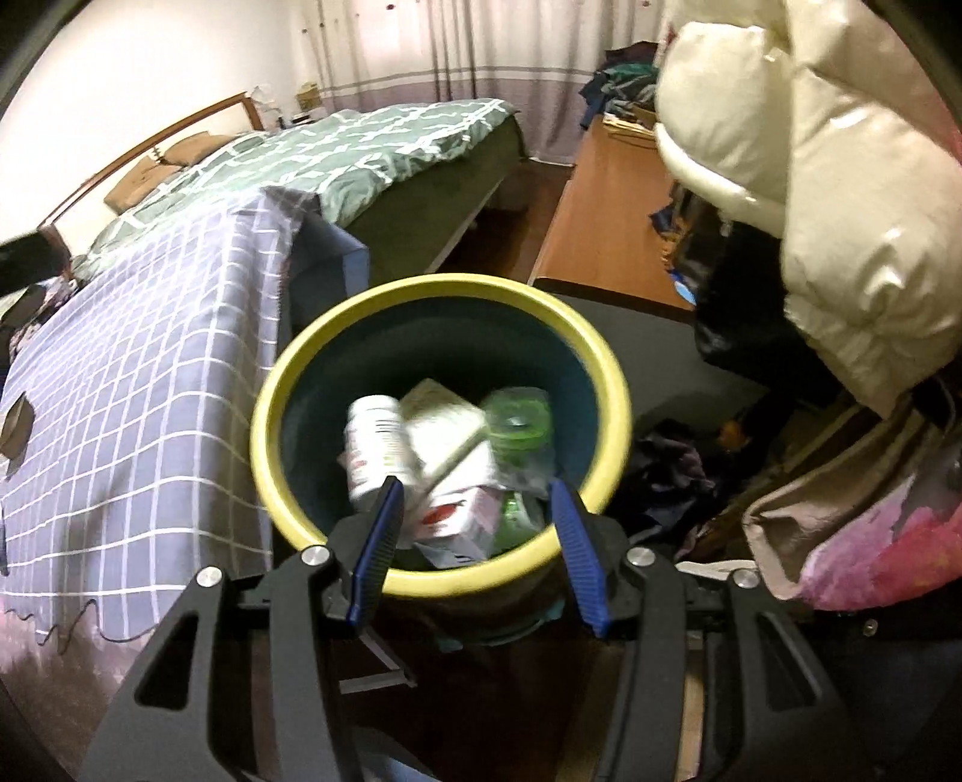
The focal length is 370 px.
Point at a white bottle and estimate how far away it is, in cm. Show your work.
Pixel: (379, 449)
Edge pixels: (346, 455), (410, 448)
Size in pixels = √((410 - 346)² + (455 - 448)²) = 64 px
Real size ≈ 4.7 cm
Distance from the camera = focal length · real size / size in pixels = 370 · 4.7 / 64 = 27.2 cm
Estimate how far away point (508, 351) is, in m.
0.304
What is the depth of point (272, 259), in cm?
30.1
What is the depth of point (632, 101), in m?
1.200
